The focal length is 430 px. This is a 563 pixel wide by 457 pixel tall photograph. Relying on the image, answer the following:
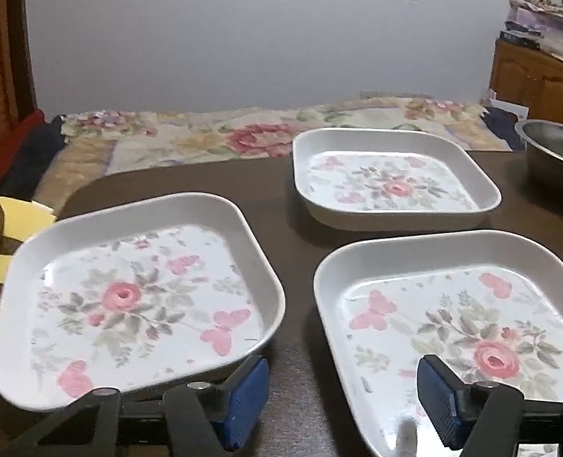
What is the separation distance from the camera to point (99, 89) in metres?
1.946

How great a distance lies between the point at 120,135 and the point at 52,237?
3.246ft

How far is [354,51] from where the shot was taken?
6.555 ft

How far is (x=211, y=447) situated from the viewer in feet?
0.234

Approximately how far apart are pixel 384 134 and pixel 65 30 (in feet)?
6.634

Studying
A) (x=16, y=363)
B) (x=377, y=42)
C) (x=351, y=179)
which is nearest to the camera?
(x=16, y=363)

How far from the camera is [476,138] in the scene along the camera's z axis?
1185 mm

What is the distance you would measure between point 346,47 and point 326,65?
0.439 ft

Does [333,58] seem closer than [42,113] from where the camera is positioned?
No

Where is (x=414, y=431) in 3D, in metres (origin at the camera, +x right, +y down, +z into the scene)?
(0.051, 0.080, 0.151)

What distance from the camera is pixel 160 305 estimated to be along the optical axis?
0.729 feet

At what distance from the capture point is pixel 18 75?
0.978m

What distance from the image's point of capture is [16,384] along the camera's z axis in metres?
0.164

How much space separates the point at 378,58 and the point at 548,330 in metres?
2.080

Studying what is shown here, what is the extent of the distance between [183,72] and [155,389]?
2.028 m

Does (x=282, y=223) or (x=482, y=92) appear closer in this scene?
(x=282, y=223)

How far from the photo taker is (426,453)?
0.142 metres

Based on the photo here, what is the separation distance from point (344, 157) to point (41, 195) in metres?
0.745

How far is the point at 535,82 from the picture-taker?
1.723 metres

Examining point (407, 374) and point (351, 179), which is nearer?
point (407, 374)

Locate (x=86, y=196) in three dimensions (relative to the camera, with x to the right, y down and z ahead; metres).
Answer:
(-0.166, -0.029, 0.339)

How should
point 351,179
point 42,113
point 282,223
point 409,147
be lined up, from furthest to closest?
point 42,113 > point 409,147 > point 351,179 > point 282,223

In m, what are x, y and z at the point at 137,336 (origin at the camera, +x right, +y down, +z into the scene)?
(-0.073, 0.052, 0.203)
